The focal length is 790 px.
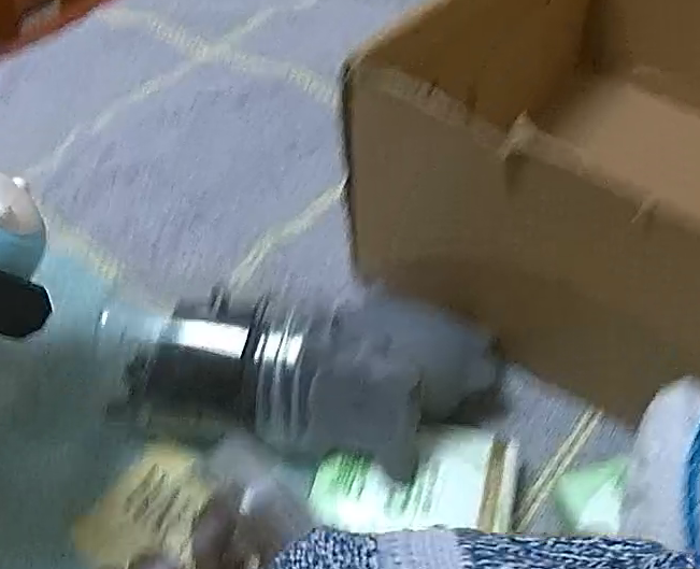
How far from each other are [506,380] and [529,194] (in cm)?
9.2

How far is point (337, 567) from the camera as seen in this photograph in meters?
0.116

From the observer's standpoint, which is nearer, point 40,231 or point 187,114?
point 40,231

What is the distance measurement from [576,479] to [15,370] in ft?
0.738

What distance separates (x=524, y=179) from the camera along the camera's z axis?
0.747 ft

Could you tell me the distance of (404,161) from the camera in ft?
0.851

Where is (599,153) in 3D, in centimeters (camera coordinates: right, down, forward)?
(12.3, -6.8, 38.7)

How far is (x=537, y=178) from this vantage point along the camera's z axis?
223 millimetres

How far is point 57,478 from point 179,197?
5.86 inches

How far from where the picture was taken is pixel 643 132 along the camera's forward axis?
0.398 meters

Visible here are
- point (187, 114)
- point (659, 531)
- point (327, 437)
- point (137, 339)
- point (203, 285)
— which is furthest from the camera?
point (187, 114)

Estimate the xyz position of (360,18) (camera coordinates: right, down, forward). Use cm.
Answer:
(0.3, -16.6, 48.2)

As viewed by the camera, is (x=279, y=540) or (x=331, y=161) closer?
(x=279, y=540)

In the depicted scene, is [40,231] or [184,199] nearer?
[40,231]

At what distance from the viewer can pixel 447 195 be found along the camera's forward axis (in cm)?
25.5

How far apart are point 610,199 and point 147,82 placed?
0.316 meters

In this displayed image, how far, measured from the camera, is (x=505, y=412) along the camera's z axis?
0.288 meters

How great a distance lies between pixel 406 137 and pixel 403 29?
0.043m

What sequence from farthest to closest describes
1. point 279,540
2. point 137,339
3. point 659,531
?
point 137,339
point 279,540
point 659,531

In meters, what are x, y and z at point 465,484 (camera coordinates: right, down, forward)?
(0.036, 0.063, 0.247)

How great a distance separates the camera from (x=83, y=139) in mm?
413

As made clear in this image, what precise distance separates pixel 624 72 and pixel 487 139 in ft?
0.782

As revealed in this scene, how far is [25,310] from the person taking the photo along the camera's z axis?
0.215 meters
